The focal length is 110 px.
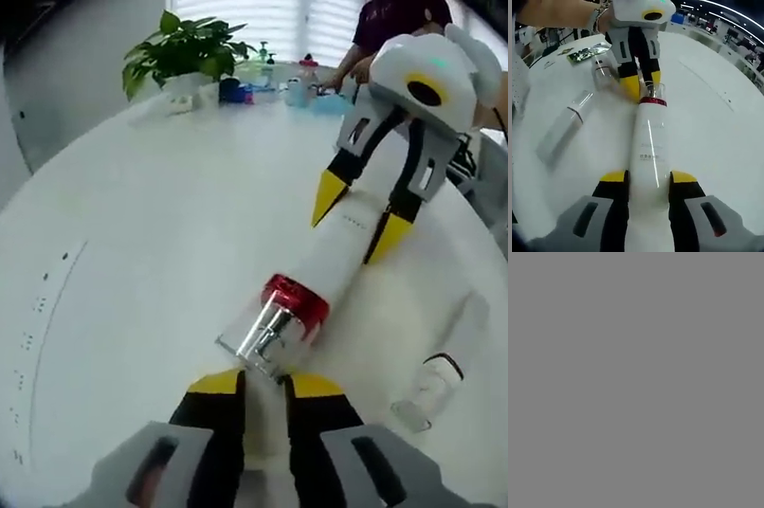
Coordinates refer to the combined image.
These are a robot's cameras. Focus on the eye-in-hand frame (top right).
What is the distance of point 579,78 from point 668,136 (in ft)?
0.763

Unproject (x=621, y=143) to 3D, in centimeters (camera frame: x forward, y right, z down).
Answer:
(14.9, -2.2, 2.4)

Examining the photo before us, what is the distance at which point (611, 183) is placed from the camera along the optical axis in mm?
82

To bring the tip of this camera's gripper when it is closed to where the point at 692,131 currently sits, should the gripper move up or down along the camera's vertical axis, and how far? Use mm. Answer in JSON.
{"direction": "up", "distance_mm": 44}

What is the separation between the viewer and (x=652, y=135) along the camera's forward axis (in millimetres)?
116

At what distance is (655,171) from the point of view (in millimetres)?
96

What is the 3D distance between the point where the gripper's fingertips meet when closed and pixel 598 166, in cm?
7.6

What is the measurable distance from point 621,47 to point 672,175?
17.0 cm

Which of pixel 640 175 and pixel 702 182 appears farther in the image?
pixel 702 182

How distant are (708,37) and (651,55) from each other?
8.588 ft

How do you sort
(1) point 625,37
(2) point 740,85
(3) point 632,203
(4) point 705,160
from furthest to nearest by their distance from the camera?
(2) point 740,85 > (4) point 705,160 > (1) point 625,37 > (3) point 632,203

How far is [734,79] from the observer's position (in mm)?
320

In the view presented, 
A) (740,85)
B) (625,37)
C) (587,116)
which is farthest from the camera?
(740,85)

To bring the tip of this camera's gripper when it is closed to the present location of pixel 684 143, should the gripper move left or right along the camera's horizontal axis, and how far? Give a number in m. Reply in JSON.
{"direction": "right", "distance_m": 0.046}

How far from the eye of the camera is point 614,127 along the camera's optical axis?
0.160 metres

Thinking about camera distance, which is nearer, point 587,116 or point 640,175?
point 640,175

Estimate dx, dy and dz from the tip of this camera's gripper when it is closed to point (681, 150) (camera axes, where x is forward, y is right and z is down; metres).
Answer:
(0.021, 0.039, -0.016)

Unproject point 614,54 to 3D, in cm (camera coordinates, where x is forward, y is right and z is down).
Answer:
(12.9, -3.5, -9.9)

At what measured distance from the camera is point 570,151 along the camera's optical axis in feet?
0.445

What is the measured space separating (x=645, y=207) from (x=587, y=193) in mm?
78

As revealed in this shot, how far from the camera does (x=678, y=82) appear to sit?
0.232 m

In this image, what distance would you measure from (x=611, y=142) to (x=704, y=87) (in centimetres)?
25.5

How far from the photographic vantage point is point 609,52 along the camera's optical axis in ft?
0.960

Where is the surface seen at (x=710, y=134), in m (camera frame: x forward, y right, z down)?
(0.165, 0.127, 0.016)

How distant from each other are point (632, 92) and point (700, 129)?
13.0 cm

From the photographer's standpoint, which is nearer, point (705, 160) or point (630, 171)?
point (630, 171)

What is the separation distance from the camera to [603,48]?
1.036ft
